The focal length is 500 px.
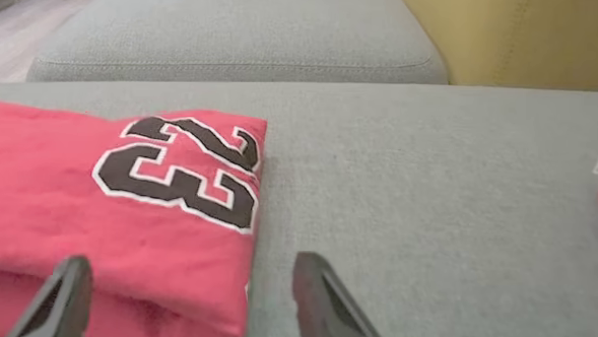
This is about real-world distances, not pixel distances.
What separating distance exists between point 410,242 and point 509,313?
0.169 ft

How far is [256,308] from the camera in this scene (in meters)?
0.22

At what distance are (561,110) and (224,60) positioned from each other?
0.35 m

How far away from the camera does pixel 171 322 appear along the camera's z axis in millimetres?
196

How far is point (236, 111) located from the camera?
1.265ft

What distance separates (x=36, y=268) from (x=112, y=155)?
0.228 ft

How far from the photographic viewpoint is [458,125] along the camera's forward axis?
386 millimetres

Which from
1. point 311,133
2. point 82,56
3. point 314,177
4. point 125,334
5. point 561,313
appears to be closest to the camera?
point 125,334

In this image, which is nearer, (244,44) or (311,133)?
(311,133)

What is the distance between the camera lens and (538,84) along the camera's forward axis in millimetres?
610

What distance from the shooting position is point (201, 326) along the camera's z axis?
195mm

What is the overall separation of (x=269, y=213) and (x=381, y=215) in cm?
5.8

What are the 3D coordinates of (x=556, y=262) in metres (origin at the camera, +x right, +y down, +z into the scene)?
(0.117, 0.044, 0.262)

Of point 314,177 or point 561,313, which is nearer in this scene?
point 561,313

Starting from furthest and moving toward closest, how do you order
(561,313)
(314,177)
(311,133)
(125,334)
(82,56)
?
1. (82,56)
2. (311,133)
3. (314,177)
4. (561,313)
5. (125,334)

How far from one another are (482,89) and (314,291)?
0.41 metres

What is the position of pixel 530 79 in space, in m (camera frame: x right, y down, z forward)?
(0.244, -0.096, 0.610)

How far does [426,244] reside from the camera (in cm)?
26.3

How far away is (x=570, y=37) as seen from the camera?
1.906 ft

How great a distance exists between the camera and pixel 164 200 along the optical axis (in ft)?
0.70

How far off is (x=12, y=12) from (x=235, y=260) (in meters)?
2.35

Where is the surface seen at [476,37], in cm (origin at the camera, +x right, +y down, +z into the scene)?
(19.8, -15.1, 63.8)

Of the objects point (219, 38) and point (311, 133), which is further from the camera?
point (219, 38)
